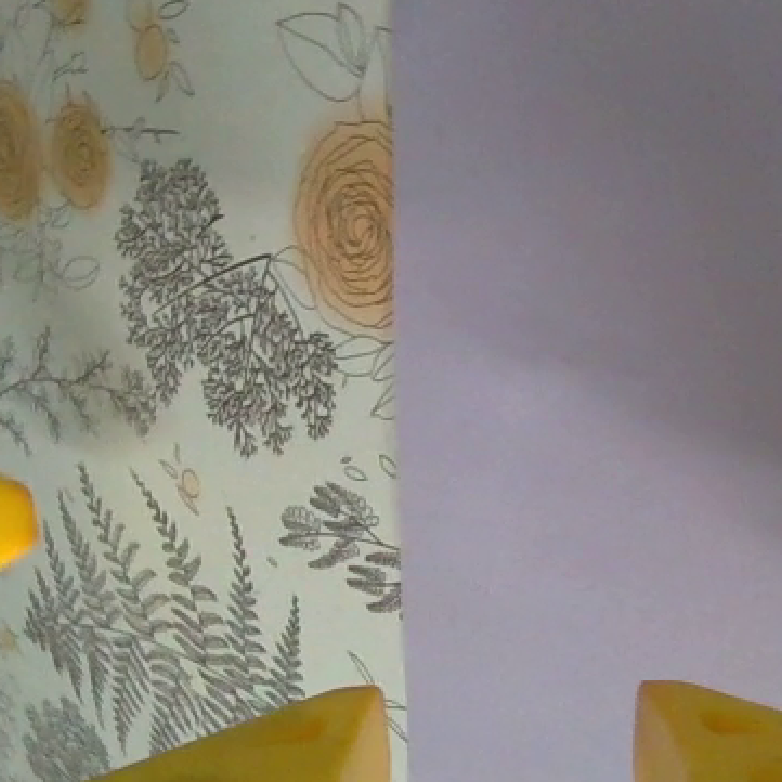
[INFO] the paper @ [692, 360] relative to gripper: Right by 27mm; up by 24mm; forward by 46mm.
